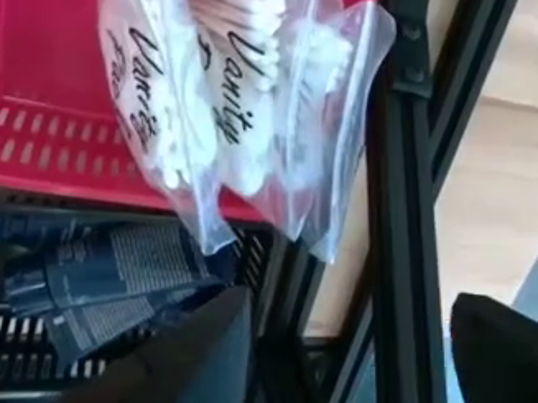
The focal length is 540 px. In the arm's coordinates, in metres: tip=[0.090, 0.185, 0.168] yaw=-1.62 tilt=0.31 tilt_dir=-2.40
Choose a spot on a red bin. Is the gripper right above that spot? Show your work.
Red bin: pixel (2, 66)
Going straight down, the gripper lands at: (267, 118)
Error right in the picture ≈ -0.104 m
Error up in the picture ≈ 0.004 m
Picture right, in the arm's axes = (cos(yaw), sin(yaw)) = (cos(-1.62), sin(-1.62)) = (-0.049, -0.999)
Picture up, in the arm's axes = (-sin(yaw), cos(yaw)) = (0.999, -0.049)
Move = error right * picture right + error up * picture up = -0.104 * (-0.049, -0.999) + 0.004 * (0.999, -0.049) = (0.009, 0.104) m
Target = tip + move = (0.090, 0.185) + (0.009, 0.104) = (0.099, 0.289) m
Length of the move = sqrt(0.009^2 + 0.104^2) = 0.104 m
Lined up (within 0.02 m)? 0.104 >= 0.02, so no
